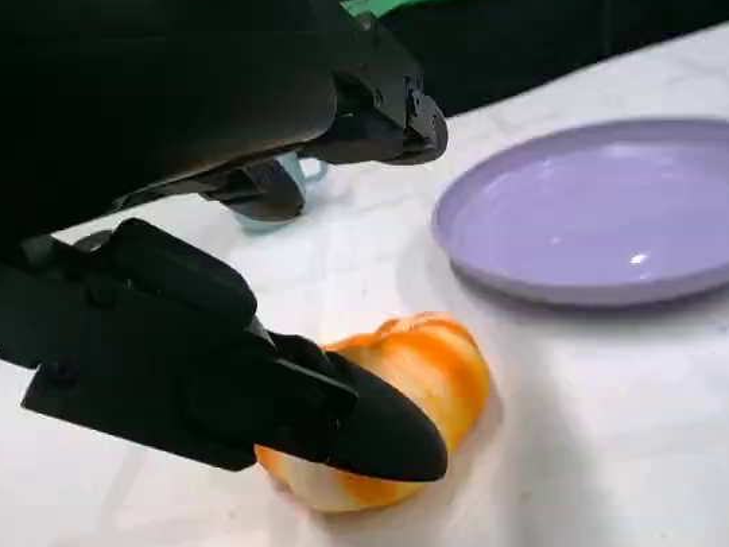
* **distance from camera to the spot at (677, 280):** 22.5 cm
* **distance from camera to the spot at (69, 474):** 27.4 cm
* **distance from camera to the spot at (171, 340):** 8.7 cm
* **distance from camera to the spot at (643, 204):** 32.4 cm
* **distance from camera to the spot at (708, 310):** 24.3 cm
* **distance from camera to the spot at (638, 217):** 31.5 cm
